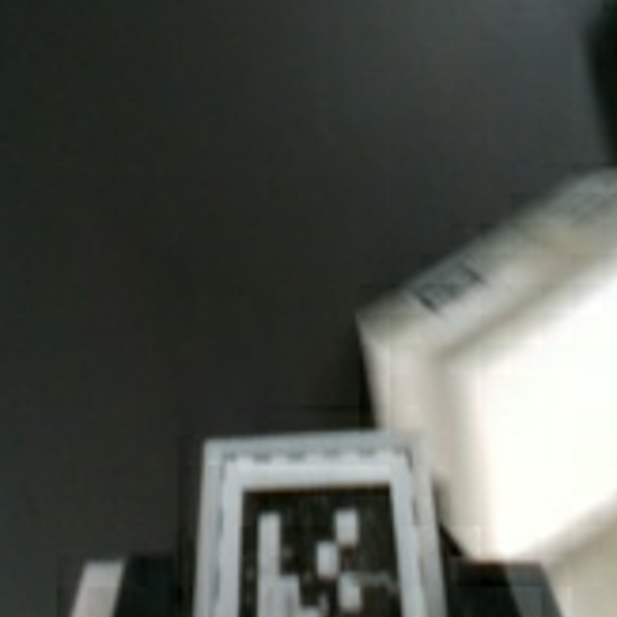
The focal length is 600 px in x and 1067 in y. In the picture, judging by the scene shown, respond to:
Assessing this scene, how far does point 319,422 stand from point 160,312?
65 millimetres

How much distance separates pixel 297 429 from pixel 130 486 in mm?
64

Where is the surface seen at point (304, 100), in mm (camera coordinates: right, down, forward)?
(-1, -45, 230)

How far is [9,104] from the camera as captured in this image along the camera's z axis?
0.218 metres

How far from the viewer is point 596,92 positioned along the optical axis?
242 mm

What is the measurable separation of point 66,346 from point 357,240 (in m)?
0.113

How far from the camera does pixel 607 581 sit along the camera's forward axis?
23.2 cm

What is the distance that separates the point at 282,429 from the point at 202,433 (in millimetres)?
30

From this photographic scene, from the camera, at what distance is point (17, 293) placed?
21.9 centimetres

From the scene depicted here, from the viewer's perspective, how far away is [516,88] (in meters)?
0.239

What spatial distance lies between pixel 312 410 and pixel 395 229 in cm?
5.1

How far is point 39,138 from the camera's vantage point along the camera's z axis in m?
0.220

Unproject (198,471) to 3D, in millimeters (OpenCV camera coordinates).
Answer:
(-42, 35, 226)

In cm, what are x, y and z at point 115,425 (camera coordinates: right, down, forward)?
(-7.3, 2.5, 22.2)

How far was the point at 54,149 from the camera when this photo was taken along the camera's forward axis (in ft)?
0.722

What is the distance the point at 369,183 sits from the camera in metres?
0.233

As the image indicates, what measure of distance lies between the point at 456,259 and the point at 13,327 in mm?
168

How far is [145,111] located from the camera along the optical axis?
22.4cm
